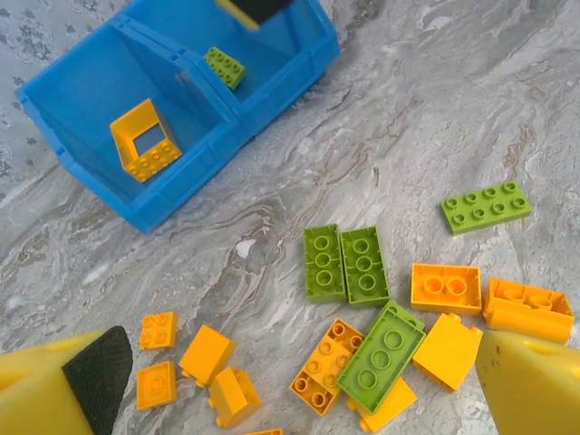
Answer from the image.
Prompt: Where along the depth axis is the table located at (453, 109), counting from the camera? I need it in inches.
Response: Looks like 14.4 in.

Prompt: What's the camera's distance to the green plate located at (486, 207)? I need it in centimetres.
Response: Approximately 29.7 cm.

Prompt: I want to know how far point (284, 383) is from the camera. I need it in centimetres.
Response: 28.2 cm, roughly.

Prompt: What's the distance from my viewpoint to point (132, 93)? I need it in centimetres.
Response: Roughly 50.2 cm.

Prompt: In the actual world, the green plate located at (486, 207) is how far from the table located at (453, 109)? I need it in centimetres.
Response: I'd say 12.5 cm.

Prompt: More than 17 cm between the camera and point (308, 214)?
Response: yes

